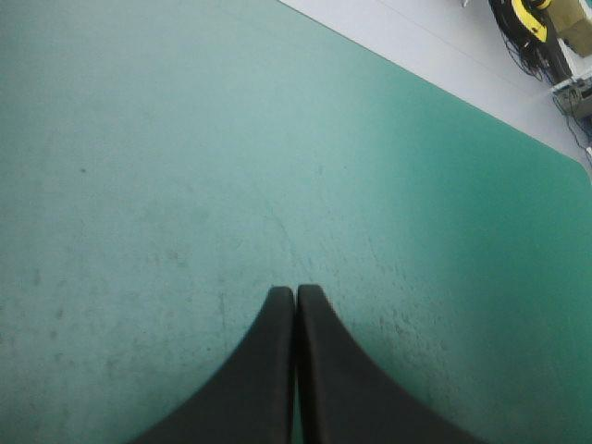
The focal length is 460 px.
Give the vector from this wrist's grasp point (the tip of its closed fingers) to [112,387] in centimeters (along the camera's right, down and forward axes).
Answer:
(-9.4, 6.5, 11.8)

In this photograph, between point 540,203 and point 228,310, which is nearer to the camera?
point 228,310

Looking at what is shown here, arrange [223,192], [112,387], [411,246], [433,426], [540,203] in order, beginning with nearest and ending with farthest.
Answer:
1. [433,426]
2. [112,387]
3. [223,192]
4. [411,246]
5. [540,203]

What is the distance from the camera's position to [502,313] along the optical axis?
20.52 inches

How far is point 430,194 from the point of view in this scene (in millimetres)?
529

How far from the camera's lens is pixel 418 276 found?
0.448 meters

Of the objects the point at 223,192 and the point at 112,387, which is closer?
the point at 112,387

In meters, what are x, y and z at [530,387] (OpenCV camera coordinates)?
(0.256, 0.203, 0.497)

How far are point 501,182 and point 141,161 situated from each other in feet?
1.802

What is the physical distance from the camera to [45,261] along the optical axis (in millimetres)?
242

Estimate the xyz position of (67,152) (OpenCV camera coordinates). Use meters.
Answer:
(-0.134, -0.028, 0.275)

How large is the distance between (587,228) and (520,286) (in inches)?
14.98

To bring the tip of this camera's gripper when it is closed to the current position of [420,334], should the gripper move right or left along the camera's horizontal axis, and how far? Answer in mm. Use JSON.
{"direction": "right", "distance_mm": 114}

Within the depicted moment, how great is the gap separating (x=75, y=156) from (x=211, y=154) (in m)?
0.098

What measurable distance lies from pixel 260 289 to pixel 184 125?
133 mm

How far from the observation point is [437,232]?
1.652 ft

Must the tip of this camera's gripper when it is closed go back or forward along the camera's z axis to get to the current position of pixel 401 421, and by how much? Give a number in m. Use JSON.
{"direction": "back", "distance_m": 0.058}

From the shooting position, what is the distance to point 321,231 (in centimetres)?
38.7

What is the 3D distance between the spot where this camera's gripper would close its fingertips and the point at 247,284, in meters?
0.202

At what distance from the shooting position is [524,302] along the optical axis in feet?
1.861

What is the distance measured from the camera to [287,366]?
8.2cm

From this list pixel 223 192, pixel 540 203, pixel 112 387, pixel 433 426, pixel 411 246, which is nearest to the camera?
pixel 433 426

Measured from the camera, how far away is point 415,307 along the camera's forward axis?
0.426 metres

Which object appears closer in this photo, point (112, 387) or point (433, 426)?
point (433, 426)

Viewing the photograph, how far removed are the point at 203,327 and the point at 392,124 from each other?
0.351 meters

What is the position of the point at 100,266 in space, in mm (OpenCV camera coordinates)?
(-108, 38, 259)

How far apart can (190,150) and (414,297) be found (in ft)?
0.817
